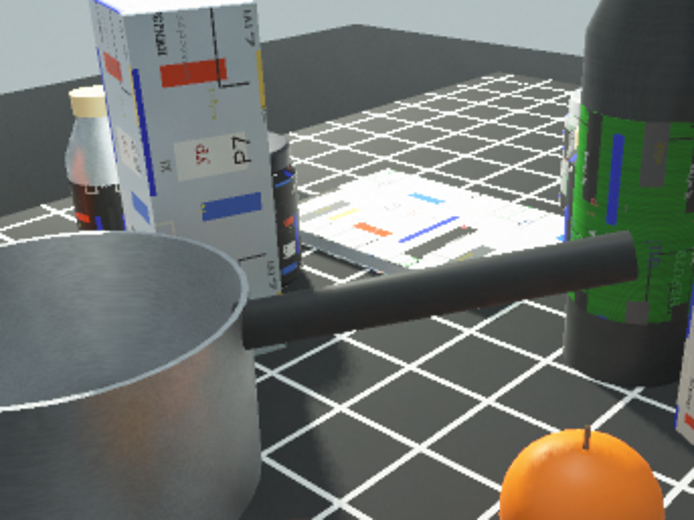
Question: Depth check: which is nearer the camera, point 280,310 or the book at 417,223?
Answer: point 280,310

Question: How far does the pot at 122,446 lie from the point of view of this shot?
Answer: 345 mm

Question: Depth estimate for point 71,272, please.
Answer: 483 mm

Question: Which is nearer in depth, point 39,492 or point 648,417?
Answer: point 39,492

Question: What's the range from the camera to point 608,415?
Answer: 466 mm

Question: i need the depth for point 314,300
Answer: 386 mm

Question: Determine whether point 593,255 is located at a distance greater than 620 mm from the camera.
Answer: no

